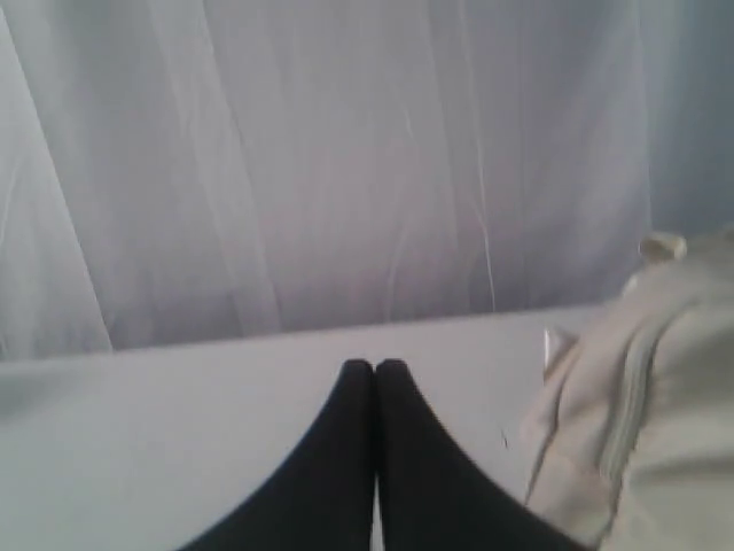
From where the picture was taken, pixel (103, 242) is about 64.0 centimetres away.
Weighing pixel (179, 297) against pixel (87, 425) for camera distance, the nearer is pixel (87, 425).
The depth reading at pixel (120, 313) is 66.8 centimetres.
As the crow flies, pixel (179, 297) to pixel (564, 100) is 48.3 centimetres.
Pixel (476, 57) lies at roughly 58.5 centimetres from the camera.
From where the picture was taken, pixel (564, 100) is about 60.1 centimetres away.
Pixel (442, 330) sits 65.1 centimetres from the camera.
